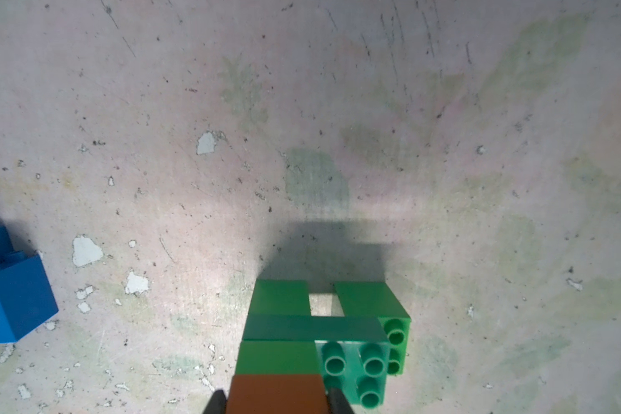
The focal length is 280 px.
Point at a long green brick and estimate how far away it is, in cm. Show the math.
Pixel: (279, 297)
Opposite edges: (251, 297), (308, 297)
Size in pixels = 308 - 251 = 57 px
Actual size ≈ 3.1 cm
Distance = focal length * actual size / size in pixels = 280 * 3.1 / 57 = 15.2 cm
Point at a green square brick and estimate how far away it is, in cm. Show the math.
Pixel: (265, 357)
Opposite edges: (237, 357), (318, 357)
Size in pixels = 318 - 237 = 81 px
Actual size ≈ 2.8 cm
Distance = focal length * actual size / size in pixels = 280 * 2.8 / 81 = 9.7 cm
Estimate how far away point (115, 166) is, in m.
0.161
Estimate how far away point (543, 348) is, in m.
0.176
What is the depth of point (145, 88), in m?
0.148
